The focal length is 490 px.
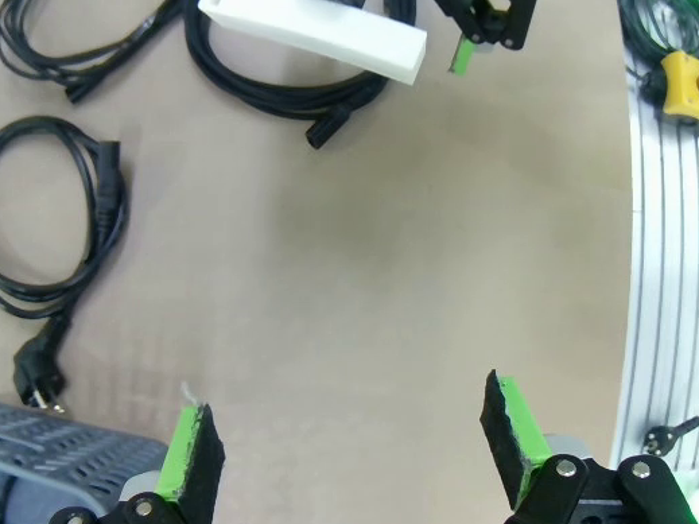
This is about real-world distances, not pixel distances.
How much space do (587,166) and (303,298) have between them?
0.741ft

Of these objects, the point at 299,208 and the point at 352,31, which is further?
the point at 299,208

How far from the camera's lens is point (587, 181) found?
0.326 meters

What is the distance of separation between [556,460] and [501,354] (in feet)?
0.753

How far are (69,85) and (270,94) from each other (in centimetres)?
15.8

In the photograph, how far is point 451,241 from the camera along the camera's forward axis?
1.049 ft

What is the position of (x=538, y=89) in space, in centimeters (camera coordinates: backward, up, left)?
(-33.2, 13.0, -14.0)

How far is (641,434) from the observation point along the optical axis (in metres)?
0.449

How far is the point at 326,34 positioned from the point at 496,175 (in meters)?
0.214

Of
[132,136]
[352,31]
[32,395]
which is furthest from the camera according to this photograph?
[132,136]

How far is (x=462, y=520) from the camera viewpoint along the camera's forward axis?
0.991 feet

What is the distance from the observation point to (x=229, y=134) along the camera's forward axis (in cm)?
32.4

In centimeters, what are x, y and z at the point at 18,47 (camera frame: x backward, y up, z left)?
(-29.8, 17.2, 26.2)

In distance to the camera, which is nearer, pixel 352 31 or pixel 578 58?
pixel 352 31

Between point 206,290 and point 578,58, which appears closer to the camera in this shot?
point 206,290

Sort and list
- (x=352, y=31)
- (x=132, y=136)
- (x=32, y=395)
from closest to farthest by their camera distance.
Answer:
(x=352, y=31)
(x=32, y=395)
(x=132, y=136)

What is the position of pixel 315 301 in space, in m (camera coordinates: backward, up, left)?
(-0.315, -0.025, 0.022)

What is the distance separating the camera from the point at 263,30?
148 millimetres

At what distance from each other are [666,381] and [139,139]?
56.5cm

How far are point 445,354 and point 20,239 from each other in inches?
12.72

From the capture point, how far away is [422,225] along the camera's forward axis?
32.0 centimetres

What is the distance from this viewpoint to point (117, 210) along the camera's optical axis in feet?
0.994

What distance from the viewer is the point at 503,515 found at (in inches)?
11.93
